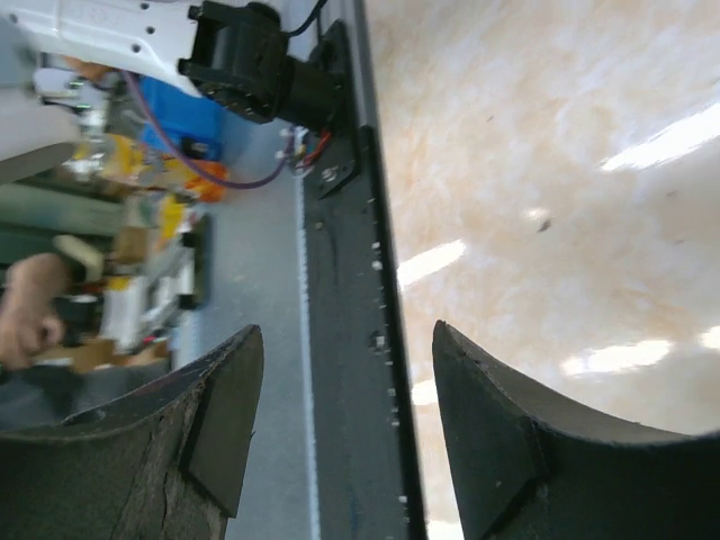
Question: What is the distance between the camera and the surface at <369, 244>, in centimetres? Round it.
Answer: Approximately 39 cm.

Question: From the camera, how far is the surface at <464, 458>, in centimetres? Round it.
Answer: 11 cm from the camera.

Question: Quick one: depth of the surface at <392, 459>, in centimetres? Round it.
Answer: 34 cm.

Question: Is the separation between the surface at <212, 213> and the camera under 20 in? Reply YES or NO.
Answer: NO.

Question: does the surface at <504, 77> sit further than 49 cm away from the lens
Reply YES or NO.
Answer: NO.

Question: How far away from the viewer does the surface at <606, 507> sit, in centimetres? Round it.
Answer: Around 5 cm.

